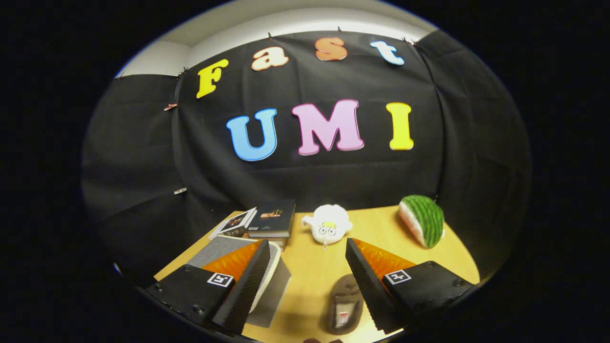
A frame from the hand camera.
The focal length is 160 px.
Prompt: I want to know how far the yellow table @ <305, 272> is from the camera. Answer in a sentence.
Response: The yellow table @ <305, 272> sits 15.9 inches from the camera.

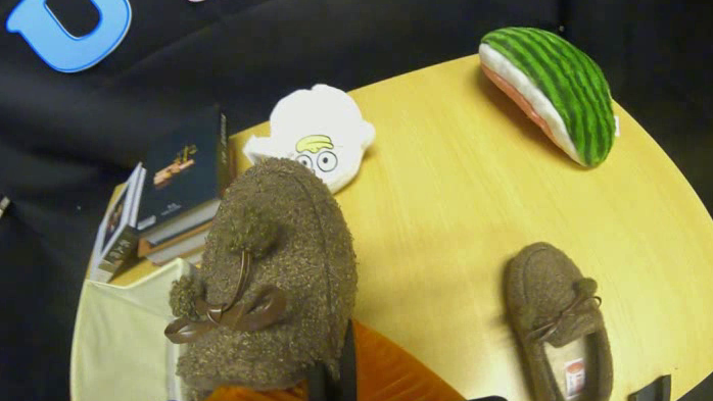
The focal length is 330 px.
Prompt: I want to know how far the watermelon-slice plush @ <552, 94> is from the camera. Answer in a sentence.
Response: The watermelon-slice plush @ <552, 94> sits 13.9 inches from the camera.

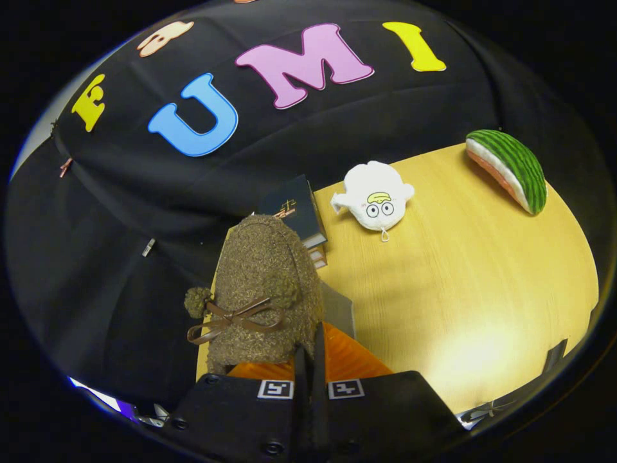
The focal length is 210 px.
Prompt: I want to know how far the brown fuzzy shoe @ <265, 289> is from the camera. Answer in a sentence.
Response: The brown fuzzy shoe @ <265, 289> sits 4.8 inches from the camera.

